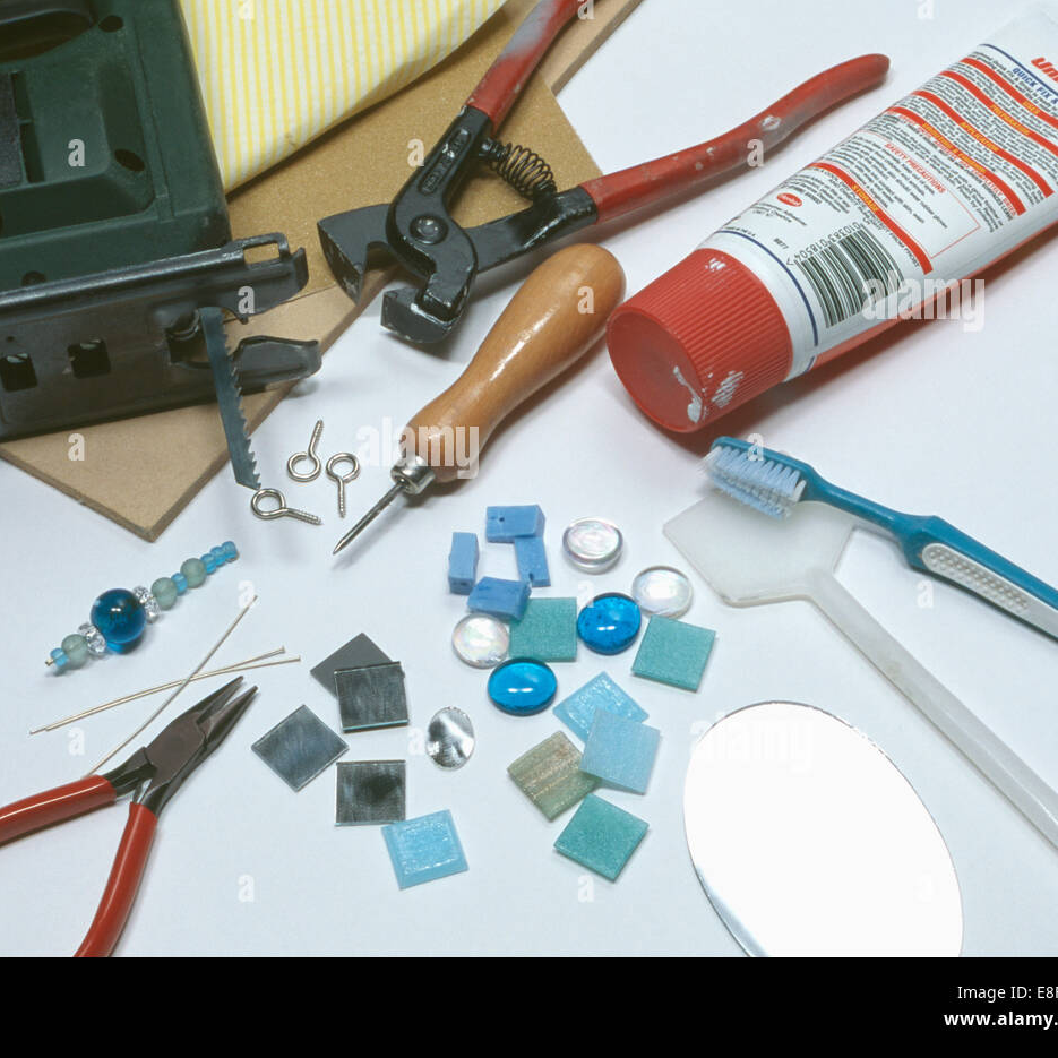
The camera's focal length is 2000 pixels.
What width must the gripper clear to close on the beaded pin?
14 mm
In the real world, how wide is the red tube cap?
45 mm
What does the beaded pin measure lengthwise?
66 mm
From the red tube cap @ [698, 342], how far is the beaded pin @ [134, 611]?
184 mm
